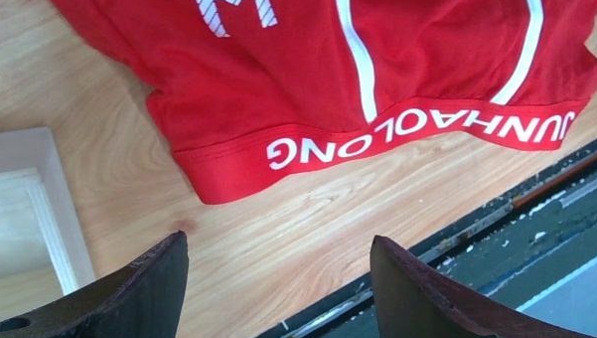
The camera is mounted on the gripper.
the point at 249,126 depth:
23.7 centimetres
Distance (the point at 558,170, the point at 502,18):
20.7 centimetres
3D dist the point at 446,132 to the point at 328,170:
8.8 centimetres
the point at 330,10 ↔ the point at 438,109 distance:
10.4 centimetres
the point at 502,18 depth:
24.6 centimetres
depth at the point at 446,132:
30.1 centimetres
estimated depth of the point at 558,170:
39.1 centimetres
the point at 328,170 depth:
28.3 centimetres
